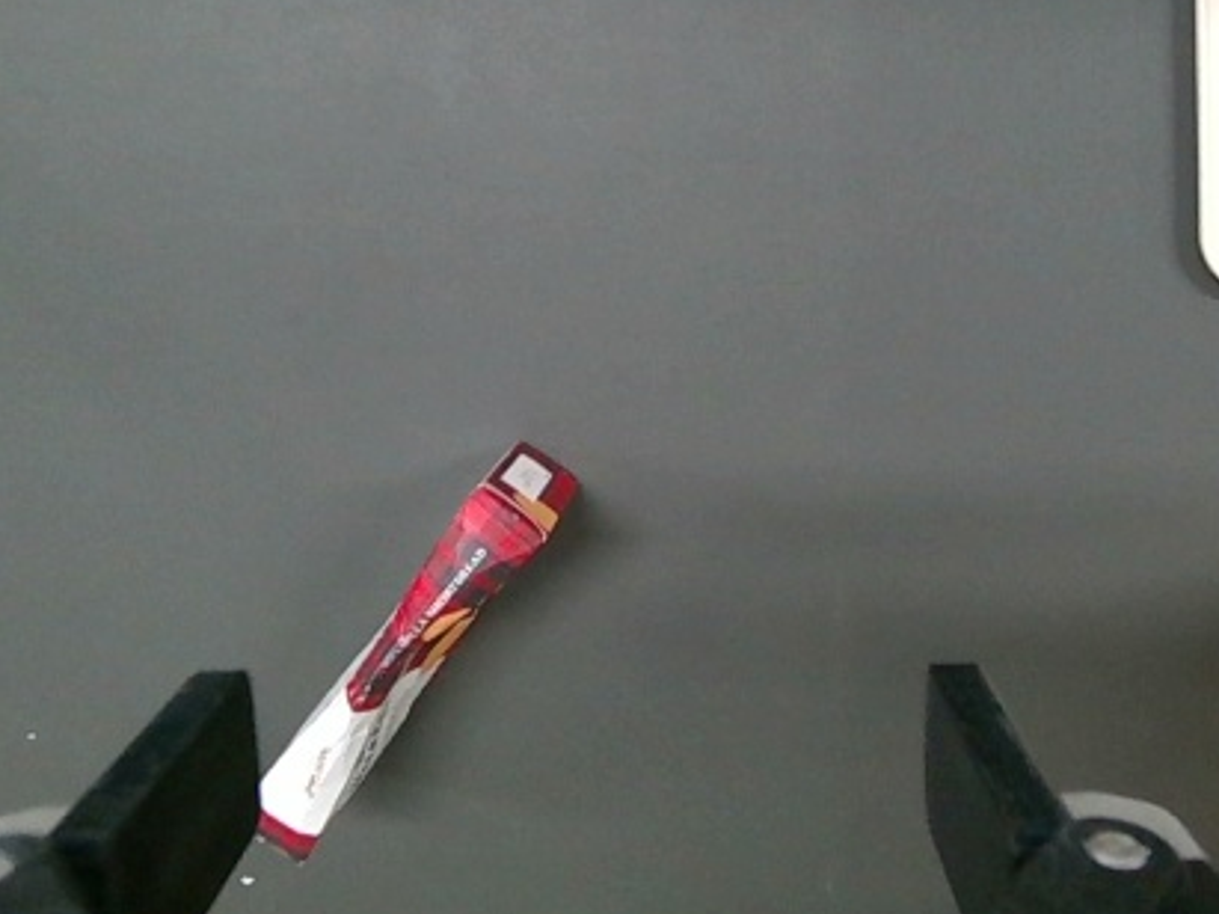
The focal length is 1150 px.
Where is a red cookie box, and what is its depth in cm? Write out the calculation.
Position in the image: (416, 645)
Edge pixels: (264, 839), (551, 461)
Span in pixels = √((551 − 264)² + (839 − 461)²) = 475 px
True span ≈ 23.2 cm
Depth = focal length × true span / span in pixels = 1150 × 23.2 / 475 = 56.2 cm
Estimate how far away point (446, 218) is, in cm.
62.7
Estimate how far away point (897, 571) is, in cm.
64.1
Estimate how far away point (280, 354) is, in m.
0.638
